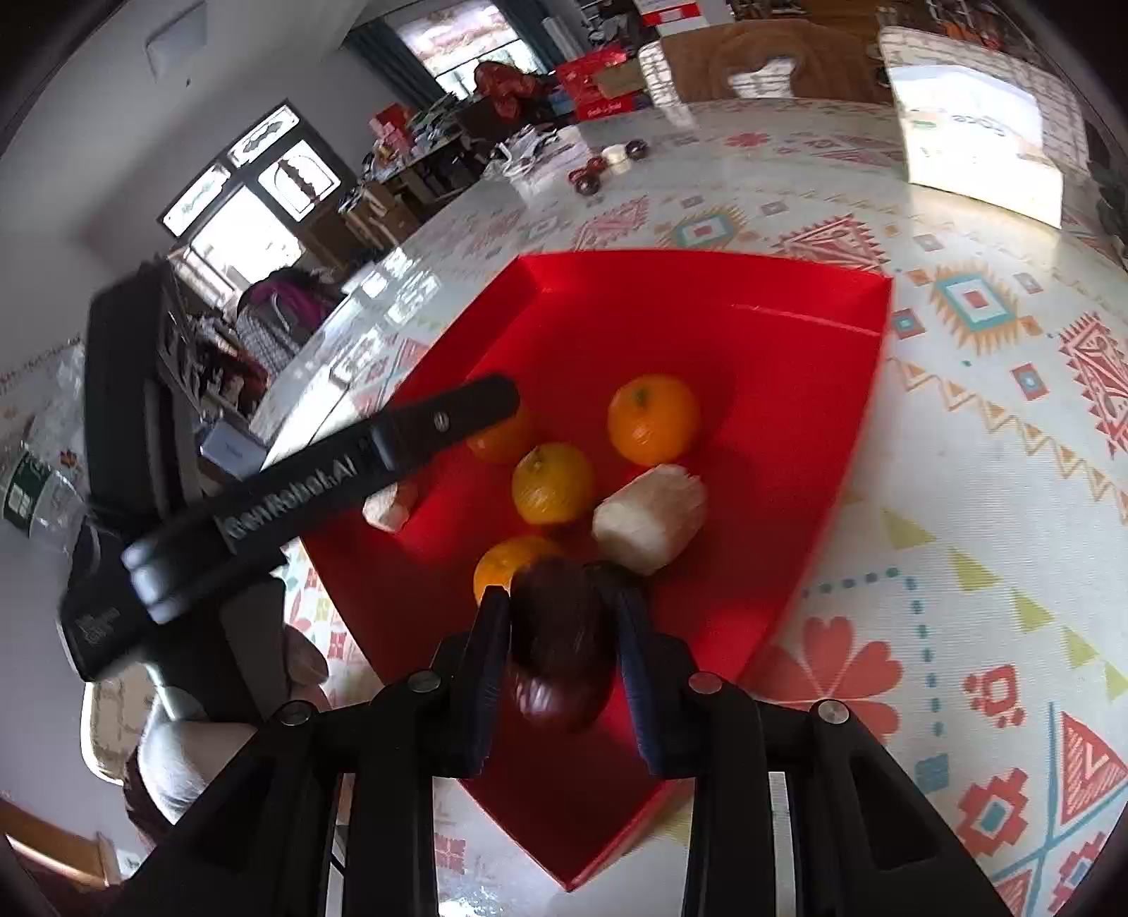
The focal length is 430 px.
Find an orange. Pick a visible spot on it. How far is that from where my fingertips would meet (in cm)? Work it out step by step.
Where the fingertips would meet: pixel (560, 606), depth ≈ 12.9 cm
Orange: pixel (652, 415), depth ≈ 14.7 cm
Ahead = object depth - fingertip depth = 14.7 - 12.9 = 1.8 cm
Right of the fingertips ≈ 3.2 cm
Down from the fingertips ≈ -6.1 cm
Total distance = √(ahead² + right² + down²) = √(1.8² + 3.2² + (-6.1)²) = 7.1 cm
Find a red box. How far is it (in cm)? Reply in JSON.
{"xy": [777, 342], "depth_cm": 16.8}
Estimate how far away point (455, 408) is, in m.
0.134
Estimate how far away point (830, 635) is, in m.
0.109
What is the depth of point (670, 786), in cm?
8.3
